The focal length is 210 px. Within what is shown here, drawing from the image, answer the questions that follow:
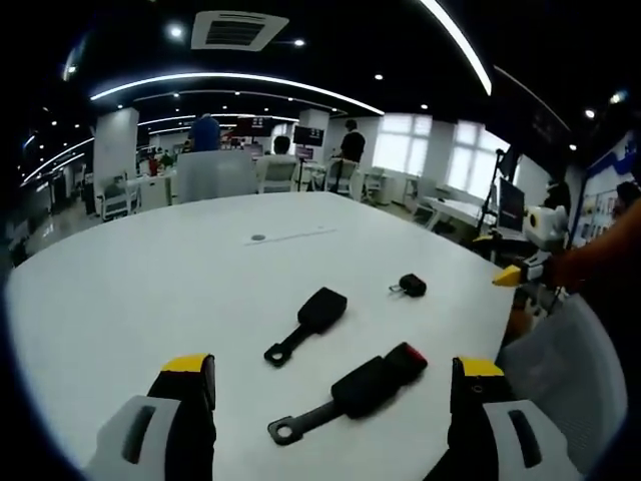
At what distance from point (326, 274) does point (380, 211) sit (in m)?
0.666

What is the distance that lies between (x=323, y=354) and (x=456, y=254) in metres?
0.626

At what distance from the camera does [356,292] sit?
40.1 cm

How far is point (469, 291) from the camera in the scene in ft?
1.473

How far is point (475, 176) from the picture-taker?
3350 mm

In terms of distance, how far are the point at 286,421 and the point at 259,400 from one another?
40 mm

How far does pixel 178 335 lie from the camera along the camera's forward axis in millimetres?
236

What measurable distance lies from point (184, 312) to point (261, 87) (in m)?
5.443

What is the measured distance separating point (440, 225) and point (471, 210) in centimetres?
44.5

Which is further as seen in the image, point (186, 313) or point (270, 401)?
point (186, 313)

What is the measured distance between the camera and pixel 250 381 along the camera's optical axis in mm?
209

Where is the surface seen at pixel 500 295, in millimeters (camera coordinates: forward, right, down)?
(445, 477, 110)

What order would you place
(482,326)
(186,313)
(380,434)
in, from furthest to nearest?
(482,326), (186,313), (380,434)

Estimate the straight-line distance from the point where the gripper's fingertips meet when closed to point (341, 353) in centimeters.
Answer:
17.3

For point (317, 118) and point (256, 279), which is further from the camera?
point (317, 118)

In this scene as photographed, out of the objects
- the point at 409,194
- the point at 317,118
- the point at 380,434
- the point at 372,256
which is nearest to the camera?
the point at 380,434

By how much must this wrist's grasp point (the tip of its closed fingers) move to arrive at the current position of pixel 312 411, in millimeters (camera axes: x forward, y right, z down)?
(71, -22, 112)

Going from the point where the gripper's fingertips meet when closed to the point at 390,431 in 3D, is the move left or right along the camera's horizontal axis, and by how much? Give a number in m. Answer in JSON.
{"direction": "right", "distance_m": 0.064}

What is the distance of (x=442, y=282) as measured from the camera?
0.473 m

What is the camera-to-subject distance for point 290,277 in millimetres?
417

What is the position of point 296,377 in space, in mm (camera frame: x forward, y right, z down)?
(227, -41, 149)

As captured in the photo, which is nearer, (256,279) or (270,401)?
(270,401)

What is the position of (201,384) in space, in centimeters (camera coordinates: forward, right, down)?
(6.3, -5.3, 5.3)

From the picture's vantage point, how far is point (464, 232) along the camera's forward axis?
2.166 m

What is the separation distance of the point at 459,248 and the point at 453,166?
4.078 meters

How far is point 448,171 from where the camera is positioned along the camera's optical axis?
3.782 m

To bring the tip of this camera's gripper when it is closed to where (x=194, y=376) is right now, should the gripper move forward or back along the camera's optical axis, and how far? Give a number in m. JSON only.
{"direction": "back", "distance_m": 0.049}
